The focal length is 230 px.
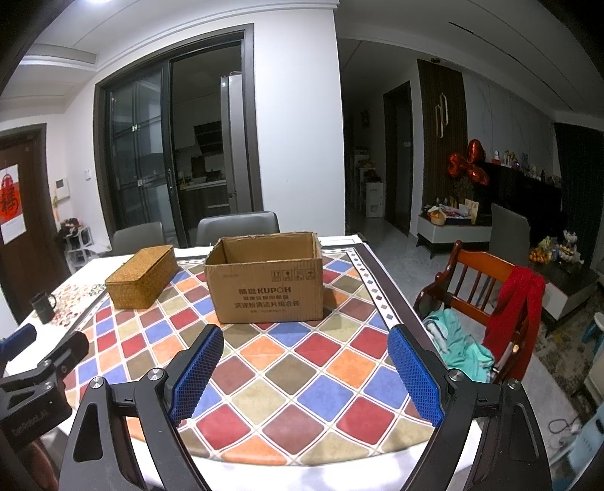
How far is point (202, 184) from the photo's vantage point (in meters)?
3.321

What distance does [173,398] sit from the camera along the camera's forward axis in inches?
2.39

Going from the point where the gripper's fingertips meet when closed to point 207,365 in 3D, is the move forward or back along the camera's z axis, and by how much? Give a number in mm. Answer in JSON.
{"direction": "back", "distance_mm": 38}

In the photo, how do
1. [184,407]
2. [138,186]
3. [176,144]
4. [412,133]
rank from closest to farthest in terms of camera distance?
[184,407], [138,186], [412,133], [176,144]

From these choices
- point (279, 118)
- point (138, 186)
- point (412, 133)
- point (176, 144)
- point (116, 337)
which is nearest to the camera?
point (116, 337)

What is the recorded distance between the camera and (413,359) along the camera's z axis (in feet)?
0.276

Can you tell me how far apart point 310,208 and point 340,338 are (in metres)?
1.316

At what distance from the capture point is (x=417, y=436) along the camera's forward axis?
22.6cm

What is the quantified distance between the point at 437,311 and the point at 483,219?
2399mm

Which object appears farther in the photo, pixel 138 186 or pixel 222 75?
pixel 222 75

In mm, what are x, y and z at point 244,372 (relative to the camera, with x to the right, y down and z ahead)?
(-107, 195, 363)

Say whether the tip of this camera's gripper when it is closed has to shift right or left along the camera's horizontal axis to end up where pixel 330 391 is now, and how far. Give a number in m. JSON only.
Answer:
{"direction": "right", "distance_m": 0.038}

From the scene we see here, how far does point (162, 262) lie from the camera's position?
24.54 inches

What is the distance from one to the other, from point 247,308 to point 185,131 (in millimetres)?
3855

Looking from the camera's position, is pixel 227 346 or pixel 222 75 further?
pixel 222 75

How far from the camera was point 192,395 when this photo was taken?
73 mm

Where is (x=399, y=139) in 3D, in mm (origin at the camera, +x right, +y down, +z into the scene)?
(1395, -1784, 2929)

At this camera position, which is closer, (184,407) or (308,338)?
(184,407)

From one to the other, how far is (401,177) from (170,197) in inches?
115.05

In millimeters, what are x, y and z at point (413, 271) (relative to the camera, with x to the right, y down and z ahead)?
(1028, 107, 2062)

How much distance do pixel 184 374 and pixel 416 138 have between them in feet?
9.605

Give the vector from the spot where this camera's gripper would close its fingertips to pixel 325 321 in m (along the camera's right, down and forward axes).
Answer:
(0.040, 0.093, 0.352)

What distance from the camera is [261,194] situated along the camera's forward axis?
1.580 meters

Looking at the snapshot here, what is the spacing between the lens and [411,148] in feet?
7.971

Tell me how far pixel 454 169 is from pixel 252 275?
104.23 inches

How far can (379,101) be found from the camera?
9.674 ft

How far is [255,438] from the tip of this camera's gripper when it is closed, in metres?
0.253
